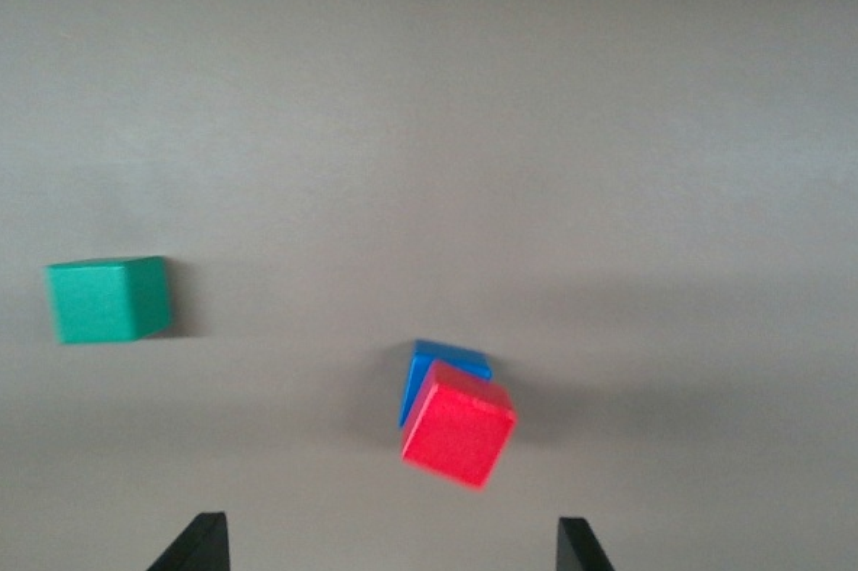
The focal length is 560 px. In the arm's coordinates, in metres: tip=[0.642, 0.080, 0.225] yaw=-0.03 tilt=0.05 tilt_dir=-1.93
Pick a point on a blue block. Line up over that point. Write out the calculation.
Blue block: pixel (471, 361)
Spot straight below the gripper: (419, 382)
Offset right in the picture ≈ 0.033 m
Offset up in the picture ≈ 0.002 m
Picture right, in the arm's axes = (cos(yaw), sin(yaw)) = (cos(-0.03), sin(-0.03)) = (1.000, -0.030)
Picture up, in the arm's axes = (-sin(yaw), cos(yaw)) = (0.030, 1.000)
Move = offset right × picture right + offset up × picture up = 0.033 × (1.000, -0.030) + 0.002 × (0.030, 1.000) = (0.033, 0.001) m
New position = tip + move = (0.642, 0.080) + (0.033, 0.001) = (0.675, 0.081) m
Length of the move = √(0.033² + 0.001²) = 0.033 m
Already lined up (within 0.02 m)? 0.033 ≥ 0.02, so no
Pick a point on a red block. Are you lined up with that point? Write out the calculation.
Red block: pixel (463, 418)
Spot straight below the gripper: (419, 382)
Offset right in the picture ≈ 0.024 m
Offset up in the picture ≈ -0.009 m
Picture right, in the arm's axes = (cos(yaw), sin(yaw)) = (cos(-0.03), sin(-0.03)) = (1.000, -0.030)
Picture up, in the arm's axes = (-sin(yaw), cos(yaw)) = (0.030, 1.000)
Move = offset right × picture right + offset up × picture up = 0.024 × (1.000, -0.030) + (-0.009) × (0.030, 1.000) = (0.024, -0.010) m
New position = tip + move = (0.642, 0.080) + (0.024, -0.010) = (0.666, 0.070) m
Length of the move = √(0.024² + (-0.010)²) = 0.026 m
Lined up (within 0.02 m)? 0.026 ≥ 0.02, so no
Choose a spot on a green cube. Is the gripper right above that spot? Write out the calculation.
Green cube: pixel (105, 299)
Spot straight below the gripper: (419, 382)
Offset right in the picture ≈ -0.190 m
Offset up in the picture ≈ 0.049 m
Picture right, in the arm's axes = (cos(yaw), sin(yaw)) = (cos(-0.03), sin(-0.03)) = (1.000, -0.030)
Picture up, in the arm's axes = (-sin(yaw), cos(yaw)) = (0.030, 1.000)
Move = offset right × picture right + offset up × picture up = -0.190 × (1.000, -0.030) + 0.049 × (0.030, 1.000) = (-0.189, 0.055) m
New position = tip + move = (0.642, 0.080) + (-0.189, 0.055) = (0.453, 0.135) m
Length of the move = √((-0.189)² + 0.055²) = 0.197 m
Lined up (within 0.02 m)? 0.197 ≥ 0.02, so no
